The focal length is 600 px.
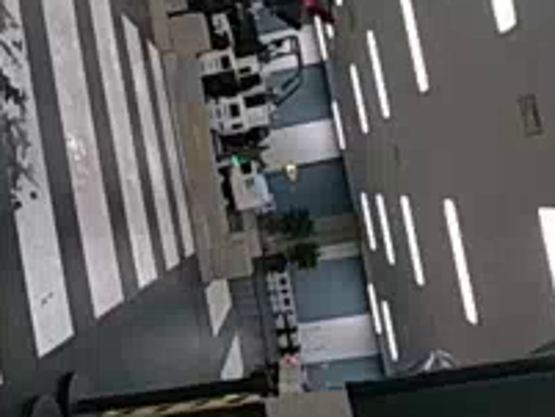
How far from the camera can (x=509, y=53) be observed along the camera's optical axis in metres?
4.21

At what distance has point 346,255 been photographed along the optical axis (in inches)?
595.17

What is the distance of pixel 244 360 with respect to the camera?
9.11 meters

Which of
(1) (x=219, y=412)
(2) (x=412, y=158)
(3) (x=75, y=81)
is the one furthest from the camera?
(2) (x=412, y=158)

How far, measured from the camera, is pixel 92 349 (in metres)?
3.01

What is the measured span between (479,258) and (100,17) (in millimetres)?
3988

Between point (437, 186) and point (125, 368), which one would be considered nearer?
point (125, 368)

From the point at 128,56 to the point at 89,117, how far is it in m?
1.51

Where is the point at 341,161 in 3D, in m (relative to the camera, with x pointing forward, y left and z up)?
(15.238, -1.487, 1.178)

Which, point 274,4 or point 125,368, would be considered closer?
point 125,368

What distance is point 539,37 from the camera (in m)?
3.75

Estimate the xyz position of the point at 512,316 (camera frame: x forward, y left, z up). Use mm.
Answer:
(5308, -1853, -859)

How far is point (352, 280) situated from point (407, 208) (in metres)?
6.53

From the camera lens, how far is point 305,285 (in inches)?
594.04

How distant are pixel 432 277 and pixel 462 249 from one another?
1706 millimetres

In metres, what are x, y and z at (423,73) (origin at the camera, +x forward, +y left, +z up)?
(6.442, -1.470, 1.406)

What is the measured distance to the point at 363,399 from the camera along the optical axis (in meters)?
1.57

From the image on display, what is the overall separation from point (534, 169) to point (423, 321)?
523.4 centimetres

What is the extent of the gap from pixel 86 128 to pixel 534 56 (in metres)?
2.75

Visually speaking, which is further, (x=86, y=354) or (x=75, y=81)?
(x=75, y=81)

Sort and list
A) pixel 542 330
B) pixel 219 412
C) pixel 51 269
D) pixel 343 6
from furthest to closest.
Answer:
1. pixel 343 6
2. pixel 542 330
3. pixel 51 269
4. pixel 219 412

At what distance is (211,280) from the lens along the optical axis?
6.77 metres

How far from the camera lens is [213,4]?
28.089 feet
